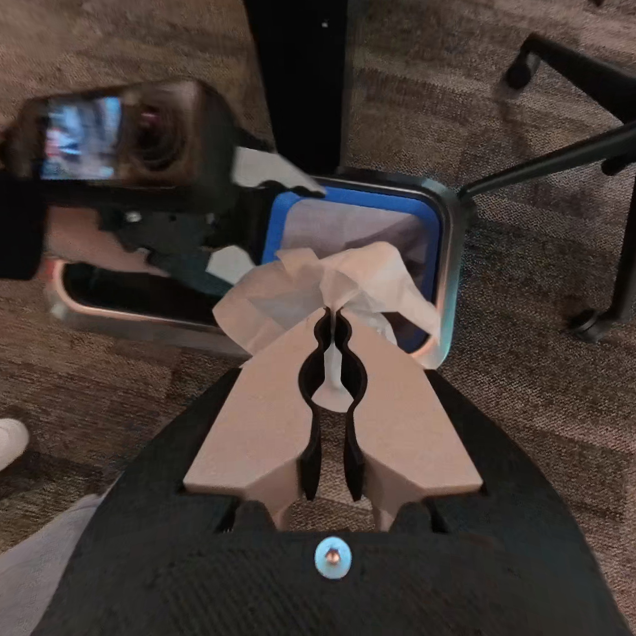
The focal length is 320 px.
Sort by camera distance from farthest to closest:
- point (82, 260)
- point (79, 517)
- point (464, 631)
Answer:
1. point (79, 517)
2. point (82, 260)
3. point (464, 631)

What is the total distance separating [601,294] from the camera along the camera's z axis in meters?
0.695

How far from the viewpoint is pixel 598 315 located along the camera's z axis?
631 mm

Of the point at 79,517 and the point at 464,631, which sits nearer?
the point at 464,631

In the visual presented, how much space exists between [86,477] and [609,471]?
1.107m

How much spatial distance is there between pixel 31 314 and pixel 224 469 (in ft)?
2.996

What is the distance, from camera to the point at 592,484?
62.0cm

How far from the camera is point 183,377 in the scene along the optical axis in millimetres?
701

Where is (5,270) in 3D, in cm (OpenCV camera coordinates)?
(-16.0, -2.4, 17.3)

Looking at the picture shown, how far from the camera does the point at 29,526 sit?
2.139 feet

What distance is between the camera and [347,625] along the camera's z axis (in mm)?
40

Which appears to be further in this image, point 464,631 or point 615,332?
point 615,332

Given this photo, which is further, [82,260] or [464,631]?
[82,260]

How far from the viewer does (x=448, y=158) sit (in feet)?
2.529

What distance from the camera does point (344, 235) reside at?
381 millimetres

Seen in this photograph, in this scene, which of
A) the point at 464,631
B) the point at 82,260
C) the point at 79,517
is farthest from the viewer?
the point at 79,517

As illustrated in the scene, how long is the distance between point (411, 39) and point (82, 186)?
1.006m

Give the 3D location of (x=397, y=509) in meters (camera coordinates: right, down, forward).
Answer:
(0.017, 0.042, 0.066)

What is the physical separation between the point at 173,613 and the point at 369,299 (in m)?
0.104

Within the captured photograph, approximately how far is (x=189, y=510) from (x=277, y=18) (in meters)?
0.329

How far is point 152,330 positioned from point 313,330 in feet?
0.882

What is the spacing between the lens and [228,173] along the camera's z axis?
5.08 inches

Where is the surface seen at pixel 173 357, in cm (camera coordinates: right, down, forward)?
(-31.7, 9.2, 71.0)
